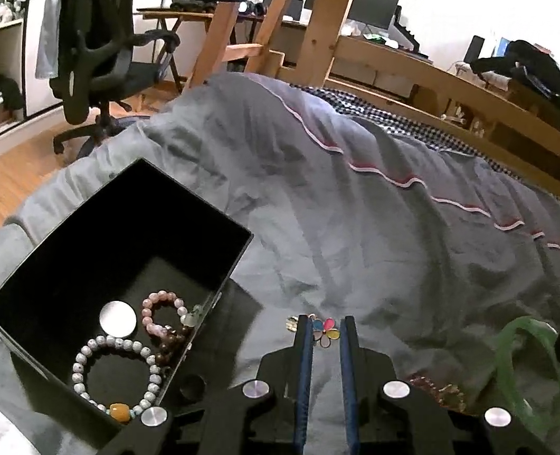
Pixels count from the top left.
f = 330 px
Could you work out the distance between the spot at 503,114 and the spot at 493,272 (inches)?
About 26.6 in
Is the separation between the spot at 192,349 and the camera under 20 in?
Yes
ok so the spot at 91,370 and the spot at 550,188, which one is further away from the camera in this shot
The spot at 550,188
